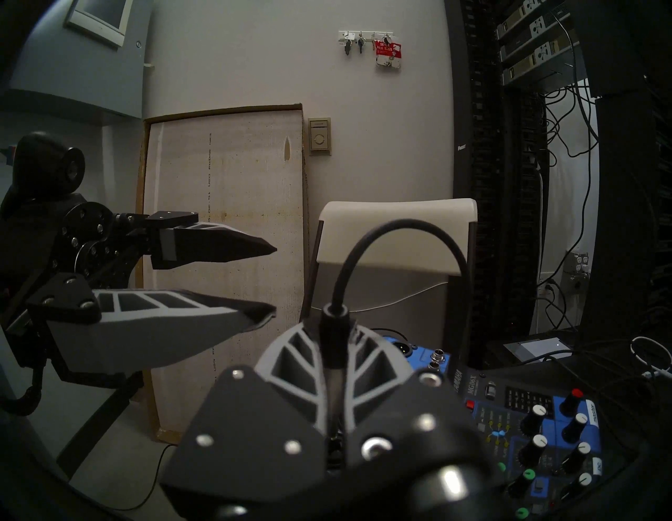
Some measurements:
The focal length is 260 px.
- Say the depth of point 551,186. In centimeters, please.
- I'd say 101.3 cm.
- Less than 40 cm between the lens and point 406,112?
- no
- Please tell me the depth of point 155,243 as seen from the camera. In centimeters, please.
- Its depth is about 16.9 cm.
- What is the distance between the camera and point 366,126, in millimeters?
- Around 959 mm.
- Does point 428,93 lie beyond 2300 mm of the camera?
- no
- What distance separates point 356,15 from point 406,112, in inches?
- Just about 17.5 in.
